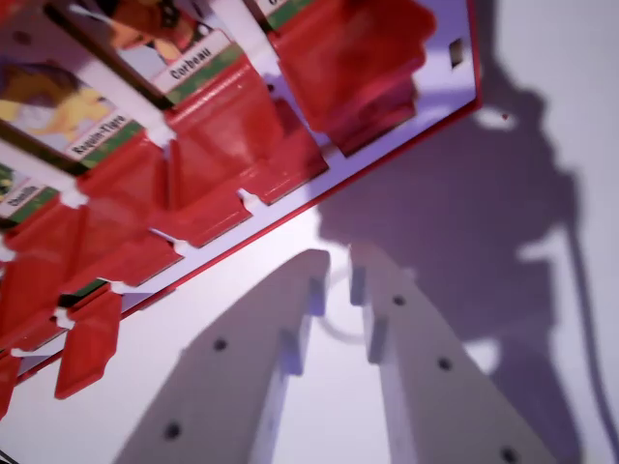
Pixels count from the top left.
In the real scene, the Corbeau card at pixel (184,53) and pixel (253,210) are separated by 5.2 cm, point to point.
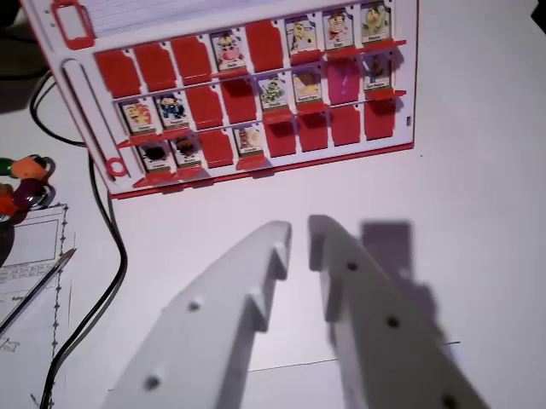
In the real scene, the red game board at pixel (256,86) and the pen at pixel (37,286) are separated by 28.3 cm, point to point.
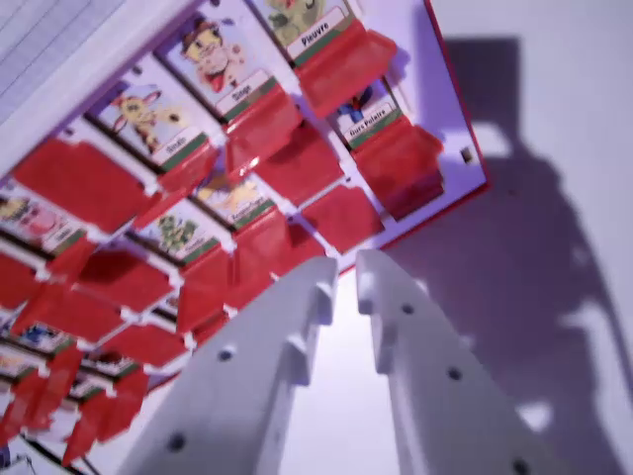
In the real scene, the game board at pixel (451,74) and the pale tabletop at pixel (554,149) are separated by 7.8 cm, point to point.
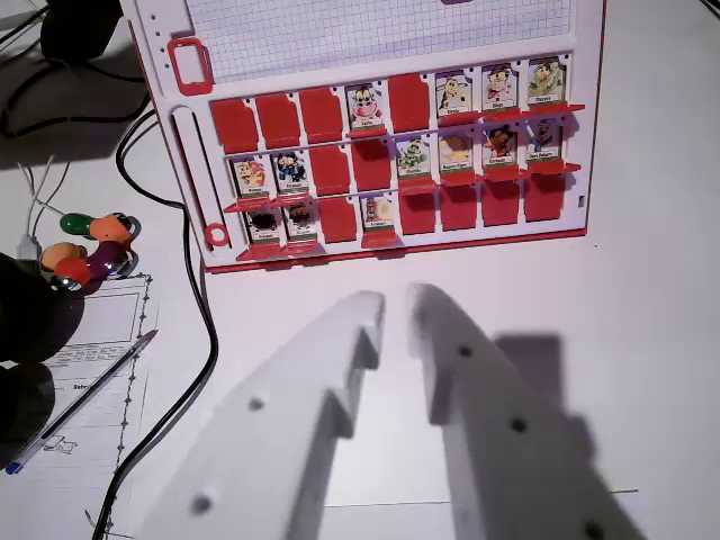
In the real scene, the seventh card at pixel (501,144) and the game board at pixel (384,135) are separated by 8.6 cm, point to point.
